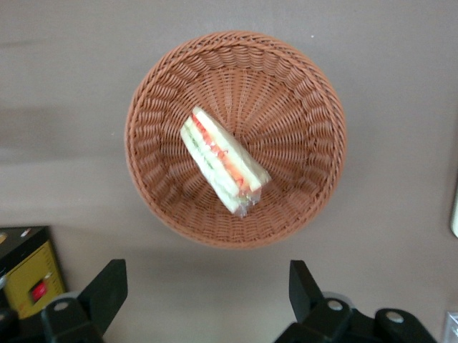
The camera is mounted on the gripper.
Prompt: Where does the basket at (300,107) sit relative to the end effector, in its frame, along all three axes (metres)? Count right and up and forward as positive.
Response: +0.111, +0.108, +0.244

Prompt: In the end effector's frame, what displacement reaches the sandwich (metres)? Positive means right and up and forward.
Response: +0.005, +0.041, +0.167

